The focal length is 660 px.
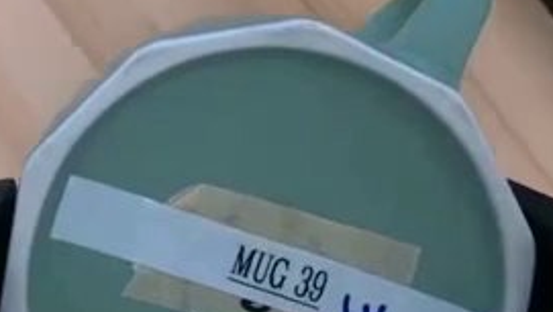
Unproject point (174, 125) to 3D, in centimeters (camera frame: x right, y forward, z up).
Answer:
(-1.3, 8.5, 0.4)

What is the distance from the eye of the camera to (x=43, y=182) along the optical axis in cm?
8.2

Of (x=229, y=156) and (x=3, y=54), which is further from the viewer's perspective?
(x=3, y=54)

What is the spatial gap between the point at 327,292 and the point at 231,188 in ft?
0.060

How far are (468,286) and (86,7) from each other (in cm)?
16.0

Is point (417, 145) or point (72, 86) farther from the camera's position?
point (72, 86)

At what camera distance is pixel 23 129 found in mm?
209

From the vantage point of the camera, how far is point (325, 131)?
8.7 centimetres

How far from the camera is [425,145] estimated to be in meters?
0.088

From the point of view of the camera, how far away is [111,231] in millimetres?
85

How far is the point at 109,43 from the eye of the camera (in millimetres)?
209

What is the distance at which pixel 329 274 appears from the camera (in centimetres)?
8.9

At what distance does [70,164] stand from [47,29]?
13.9 centimetres

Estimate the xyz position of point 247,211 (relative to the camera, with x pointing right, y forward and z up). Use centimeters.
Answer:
(-0.4, 8.7, -0.7)

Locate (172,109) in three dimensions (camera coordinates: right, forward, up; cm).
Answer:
(-1.4, 8.4, 0.6)

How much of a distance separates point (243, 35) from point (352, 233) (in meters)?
0.029

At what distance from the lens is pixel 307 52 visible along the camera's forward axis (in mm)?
85

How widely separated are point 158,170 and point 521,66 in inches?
6.72

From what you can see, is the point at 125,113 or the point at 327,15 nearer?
the point at 125,113

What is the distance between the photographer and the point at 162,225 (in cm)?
8.6
